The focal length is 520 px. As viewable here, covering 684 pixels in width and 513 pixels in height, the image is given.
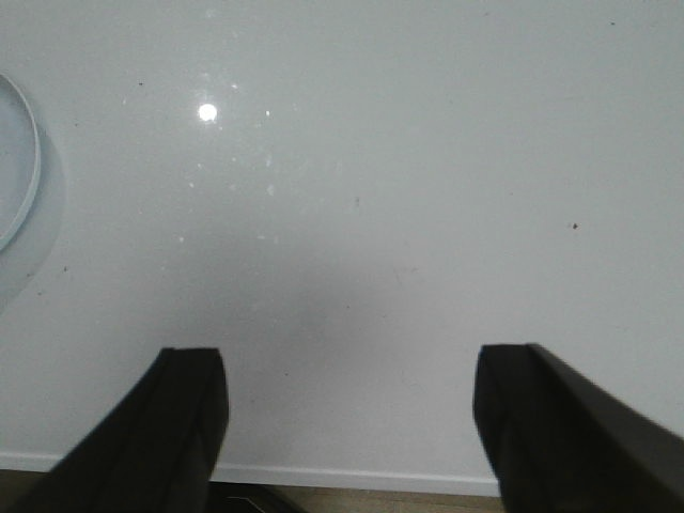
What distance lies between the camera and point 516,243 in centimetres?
36.2

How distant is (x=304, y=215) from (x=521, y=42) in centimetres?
21.9

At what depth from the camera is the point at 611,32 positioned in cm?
41.4

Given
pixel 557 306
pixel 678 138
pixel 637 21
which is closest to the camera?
pixel 557 306

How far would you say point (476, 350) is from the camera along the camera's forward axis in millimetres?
340

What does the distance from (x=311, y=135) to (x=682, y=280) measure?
0.273 meters

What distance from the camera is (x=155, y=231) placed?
359 mm

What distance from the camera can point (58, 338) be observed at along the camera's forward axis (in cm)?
33.7

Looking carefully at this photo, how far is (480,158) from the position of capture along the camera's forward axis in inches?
14.95

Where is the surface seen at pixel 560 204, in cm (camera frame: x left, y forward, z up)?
(-15.6, 37.1, 2.8)

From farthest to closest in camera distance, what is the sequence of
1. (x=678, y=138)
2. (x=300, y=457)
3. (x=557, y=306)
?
(x=678, y=138), (x=557, y=306), (x=300, y=457)

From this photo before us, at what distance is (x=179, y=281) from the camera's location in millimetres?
349

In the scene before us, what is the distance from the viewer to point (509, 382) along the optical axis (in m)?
0.098

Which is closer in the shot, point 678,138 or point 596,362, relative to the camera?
point 596,362

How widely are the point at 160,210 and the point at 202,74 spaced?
0.110m

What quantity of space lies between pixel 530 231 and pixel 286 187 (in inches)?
6.76

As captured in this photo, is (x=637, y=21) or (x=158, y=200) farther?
(x=637, y=21)

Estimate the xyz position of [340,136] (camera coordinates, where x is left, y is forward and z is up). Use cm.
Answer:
(-0.1, 38.2, 7.8)

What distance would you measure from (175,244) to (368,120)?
6.42 inches

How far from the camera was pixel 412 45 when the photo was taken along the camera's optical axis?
1.334 ft

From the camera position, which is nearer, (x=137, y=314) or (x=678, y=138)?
(x=137, y=314)

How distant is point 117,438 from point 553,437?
0.069m

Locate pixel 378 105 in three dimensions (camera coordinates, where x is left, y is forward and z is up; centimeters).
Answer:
(-3.0, 39.1, 10.3)
